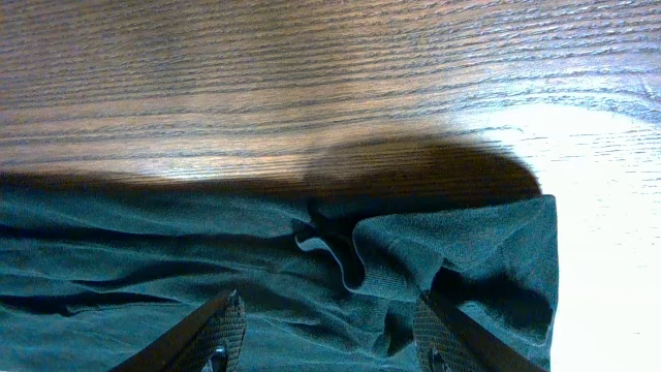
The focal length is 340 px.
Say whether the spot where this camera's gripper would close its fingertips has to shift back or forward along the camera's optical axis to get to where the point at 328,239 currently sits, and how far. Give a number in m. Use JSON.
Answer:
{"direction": "forward", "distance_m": 0.055}

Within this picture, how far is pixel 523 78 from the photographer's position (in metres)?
0.118

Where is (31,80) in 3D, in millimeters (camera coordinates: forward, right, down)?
(149, -133, -47)

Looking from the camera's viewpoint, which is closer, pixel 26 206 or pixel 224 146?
pixel 224 146

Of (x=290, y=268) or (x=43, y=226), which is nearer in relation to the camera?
(x=290, y=268)

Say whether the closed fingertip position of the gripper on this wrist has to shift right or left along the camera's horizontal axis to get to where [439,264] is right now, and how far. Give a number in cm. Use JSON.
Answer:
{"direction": "right", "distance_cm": 4.7}

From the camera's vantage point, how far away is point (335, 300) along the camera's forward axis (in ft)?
0.528

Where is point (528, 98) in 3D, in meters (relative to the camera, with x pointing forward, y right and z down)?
(0.121, 0.073, -0.031)

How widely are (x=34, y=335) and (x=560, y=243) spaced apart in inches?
13.32

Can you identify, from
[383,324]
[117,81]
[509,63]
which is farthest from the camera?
[383,324]

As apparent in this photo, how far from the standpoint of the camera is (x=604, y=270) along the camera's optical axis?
15.0cm

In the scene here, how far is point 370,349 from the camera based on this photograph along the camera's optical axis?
0.566 ft

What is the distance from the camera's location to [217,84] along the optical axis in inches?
5.36

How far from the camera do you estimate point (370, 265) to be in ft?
0.450

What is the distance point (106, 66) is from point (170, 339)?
0.127 meters

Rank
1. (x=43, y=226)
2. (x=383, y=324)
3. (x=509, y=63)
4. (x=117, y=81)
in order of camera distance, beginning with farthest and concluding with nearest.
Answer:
(x=43, y=226), (x=383, y=324), (x=117, y=81), (x=509, y=63)

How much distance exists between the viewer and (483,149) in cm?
13.2

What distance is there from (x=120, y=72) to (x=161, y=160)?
41 millimetres

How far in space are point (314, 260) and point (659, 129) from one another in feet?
0.470

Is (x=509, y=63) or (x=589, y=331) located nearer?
(x=509, y=63)

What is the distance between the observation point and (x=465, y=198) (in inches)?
5.66

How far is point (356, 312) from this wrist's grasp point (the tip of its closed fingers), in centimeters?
7.3

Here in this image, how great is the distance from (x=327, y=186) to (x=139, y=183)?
0.096 m

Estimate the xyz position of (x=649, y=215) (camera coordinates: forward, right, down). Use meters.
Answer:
(0.135, 0.130, 0.012)

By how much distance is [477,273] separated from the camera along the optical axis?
150 millimetres

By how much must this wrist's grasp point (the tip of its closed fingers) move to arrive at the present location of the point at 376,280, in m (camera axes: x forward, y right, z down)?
(0.043, 0.020, 0.005)

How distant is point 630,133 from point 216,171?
16.7 centimetres
